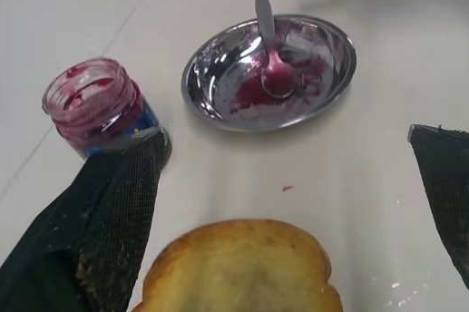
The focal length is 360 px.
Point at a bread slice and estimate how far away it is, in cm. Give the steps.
Pixel: (240, 277)
Edges: (149, 271), (330, 271)
Size in the image = 330 - 149 = 181 px
Physical size ~ 9.5 cm
Distance from the camera = focal length * physical size / size in the image = 360 * 9.5 / 181 = 18.9 cm
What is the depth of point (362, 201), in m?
0.21
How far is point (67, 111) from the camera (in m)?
0.21
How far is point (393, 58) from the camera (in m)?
0.29
